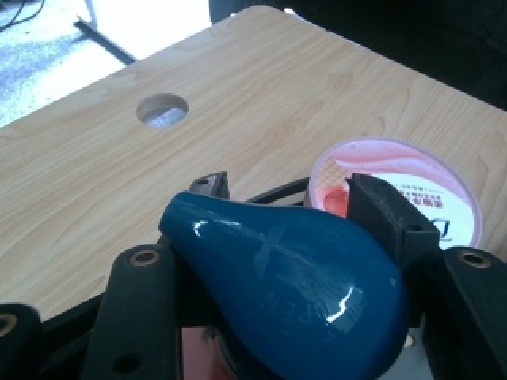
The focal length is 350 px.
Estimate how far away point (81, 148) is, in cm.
30.1
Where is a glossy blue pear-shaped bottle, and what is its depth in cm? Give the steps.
Position in the image: (293, 292)
Edge pixels: (200, 280), (409, 309)
Size in pixels = sqrt((409 - 200)^2 + (309 - 280)^2) = 211 px
Physical size: about 4.6 cm
Distance = focal length * physical size / size in pixels = 350 * 4.6 / 211 = 7.6 cm
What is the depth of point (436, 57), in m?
1.103
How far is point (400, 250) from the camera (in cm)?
7.8
